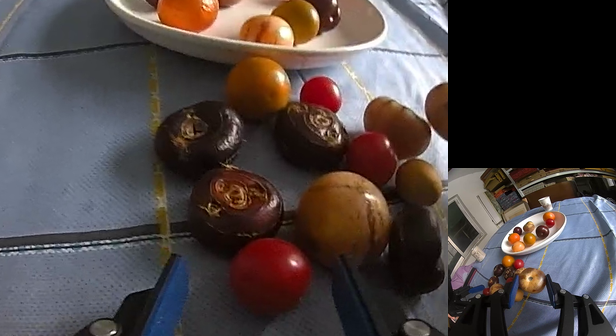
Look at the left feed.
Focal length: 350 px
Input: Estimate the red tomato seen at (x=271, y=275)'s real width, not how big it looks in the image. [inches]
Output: 1.2 inches
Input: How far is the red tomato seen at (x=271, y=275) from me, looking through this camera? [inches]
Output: 4.7 inches
